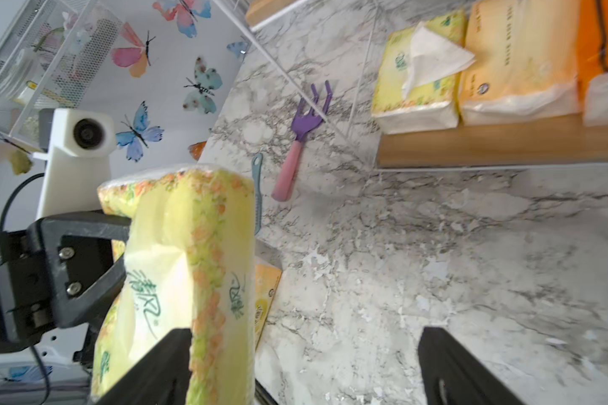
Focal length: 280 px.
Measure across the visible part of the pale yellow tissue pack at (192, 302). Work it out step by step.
Actual span ≈ 7.3 cm
Opposite edges: (114, 302), (253, 303)
Apparent span = √((253 - 114)² + (303 - 302)²) = 139 px
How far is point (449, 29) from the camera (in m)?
0.316
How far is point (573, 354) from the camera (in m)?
0.215
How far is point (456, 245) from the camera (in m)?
0.293
